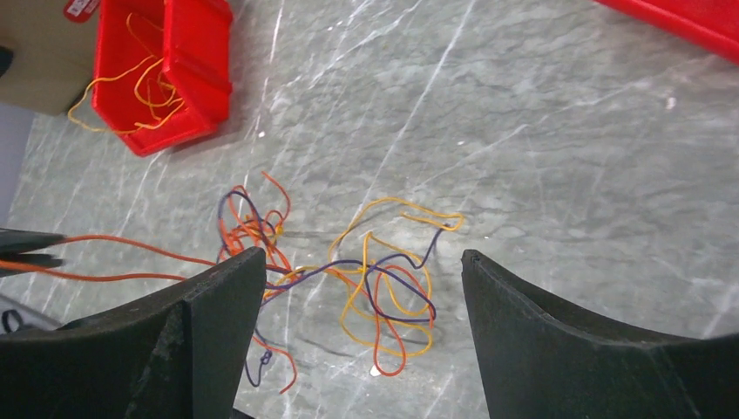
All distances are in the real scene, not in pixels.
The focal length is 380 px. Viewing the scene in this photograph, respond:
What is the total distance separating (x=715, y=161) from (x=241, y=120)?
1.265ft

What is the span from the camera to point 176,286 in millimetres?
100

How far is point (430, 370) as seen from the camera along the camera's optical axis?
26.7 cm

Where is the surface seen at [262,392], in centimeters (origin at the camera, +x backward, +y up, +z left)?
(-32.8, -16.1, 9.9)

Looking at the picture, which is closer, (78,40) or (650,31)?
(650,31)

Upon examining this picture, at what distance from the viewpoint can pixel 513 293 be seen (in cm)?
9.5

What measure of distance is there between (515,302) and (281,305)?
27.6 centimetres

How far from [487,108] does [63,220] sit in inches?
22.94

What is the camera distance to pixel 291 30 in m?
0.383

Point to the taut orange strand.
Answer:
[132, 242]

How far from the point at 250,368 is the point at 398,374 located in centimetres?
14.5

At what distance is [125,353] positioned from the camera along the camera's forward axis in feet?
0.218

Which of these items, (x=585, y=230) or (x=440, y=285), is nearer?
(x=585, y=230)

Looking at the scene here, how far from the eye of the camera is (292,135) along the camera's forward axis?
35.9 centimetres

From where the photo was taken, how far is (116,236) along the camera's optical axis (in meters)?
0.461

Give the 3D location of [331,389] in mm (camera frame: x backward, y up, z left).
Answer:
(-299, -144, 36)

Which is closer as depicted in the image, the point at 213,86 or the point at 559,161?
the point at 559,161

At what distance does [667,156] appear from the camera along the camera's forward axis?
0.738ft
